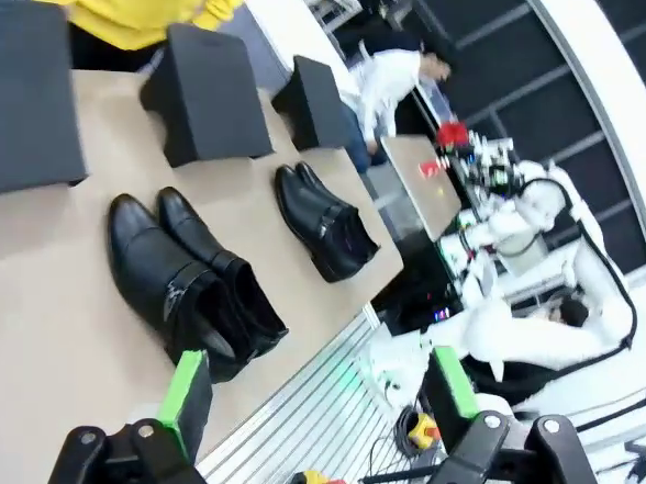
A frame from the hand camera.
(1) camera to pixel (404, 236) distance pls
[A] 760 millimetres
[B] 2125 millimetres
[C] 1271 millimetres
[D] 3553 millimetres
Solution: B
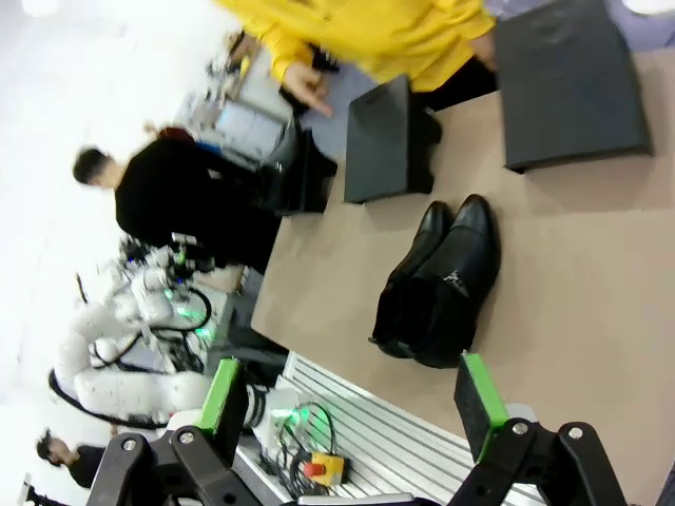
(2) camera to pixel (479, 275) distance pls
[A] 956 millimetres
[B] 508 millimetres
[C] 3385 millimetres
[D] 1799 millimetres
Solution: B
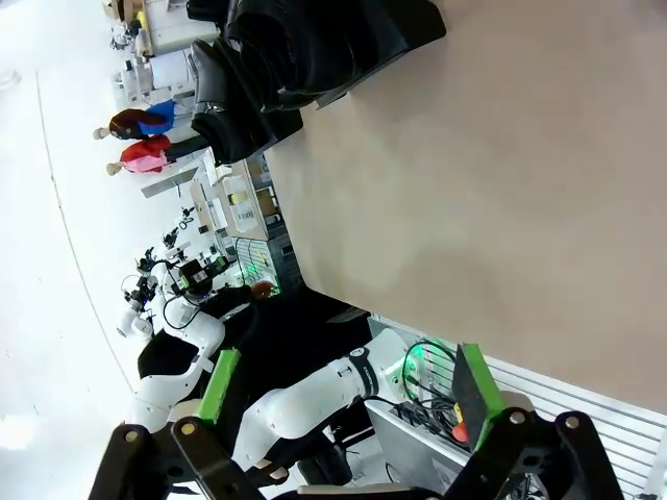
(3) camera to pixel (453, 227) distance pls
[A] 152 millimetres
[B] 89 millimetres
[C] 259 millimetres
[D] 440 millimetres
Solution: D
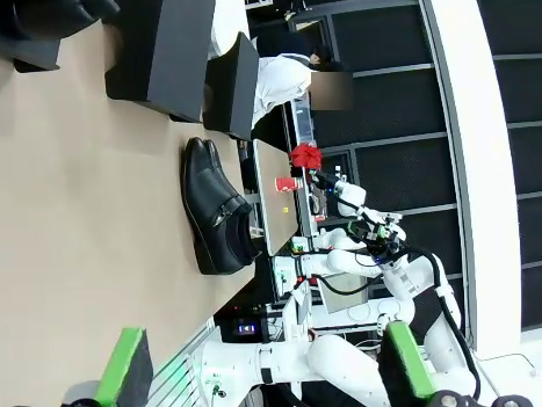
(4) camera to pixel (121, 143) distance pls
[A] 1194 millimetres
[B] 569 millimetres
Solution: B
